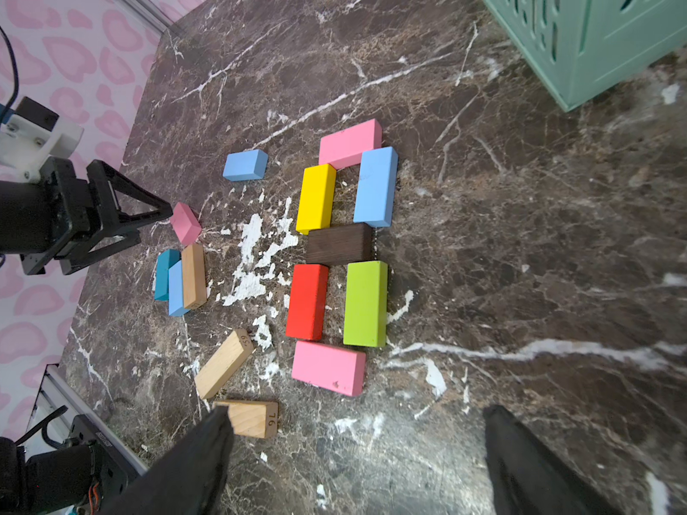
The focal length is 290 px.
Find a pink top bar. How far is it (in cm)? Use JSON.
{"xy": [350, 143], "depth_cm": 26.4}
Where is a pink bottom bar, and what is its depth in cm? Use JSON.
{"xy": [327, 368], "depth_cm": 22.5}
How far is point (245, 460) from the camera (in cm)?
26.8
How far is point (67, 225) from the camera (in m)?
0.24
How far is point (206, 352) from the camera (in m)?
0.33
